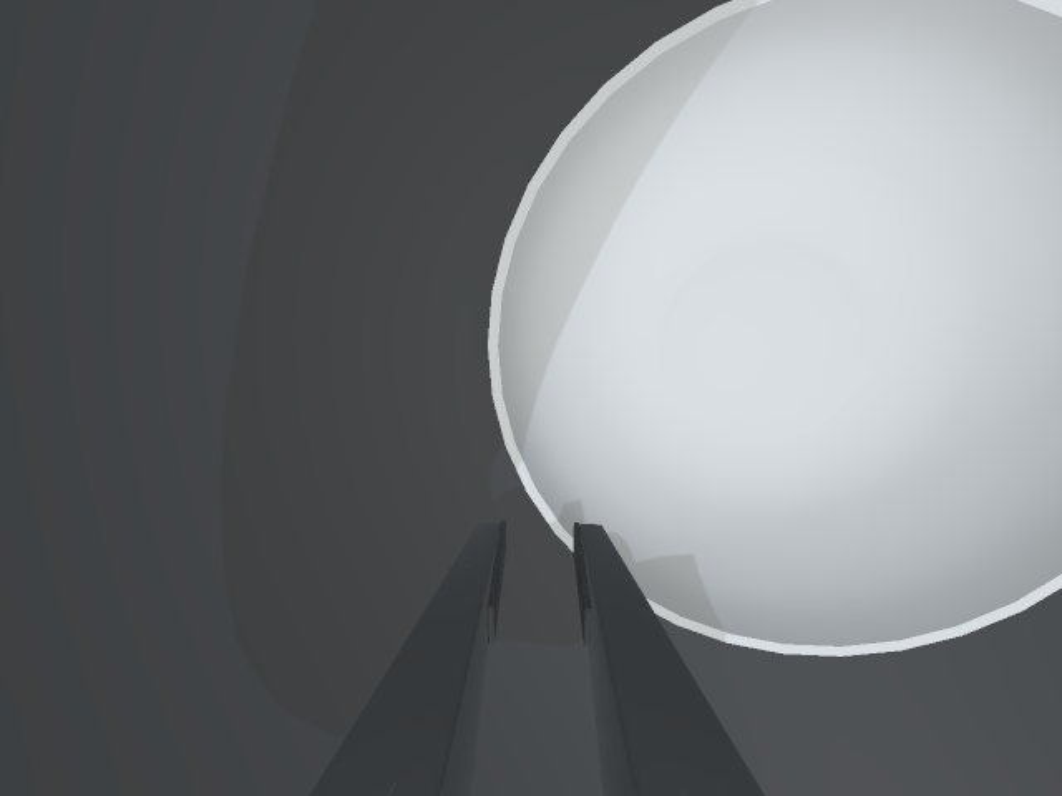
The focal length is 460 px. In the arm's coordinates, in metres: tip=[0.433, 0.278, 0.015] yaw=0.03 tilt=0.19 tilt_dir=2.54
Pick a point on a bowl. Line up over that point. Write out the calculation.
Bowl: at (803, 320)
Spot straight below the gripper: (560, 473)
Gap right in the picture ≈ 0.082 m
Gap up in the picture ≈ 0.059 m
Picture right, in the arm's axes = (cos(yaw), sin(yaw)) = (cos(0.03), sin(0.03)) = (1.000, 0.030)
Picture up, in the arm's axes = (-sin(yaw), cos(yaw)) = (-0.030, 1.000)
Move = gap right * picture right + gap up * picture up = 0.082 * (1.000, 0.030) + 0.059 * (-0.030, 1.000) = (0.080, 0.061) m
New position = tip + move = (0.433, 0.278) + (0.080, 0.061) = (0.513, 0.339) m
Distance to move = sqrt(0.080^2 + 0.061^2) = 0.101 m
Lined up before the move (within 0.02 m)? 0.101 >= 0.02, so no
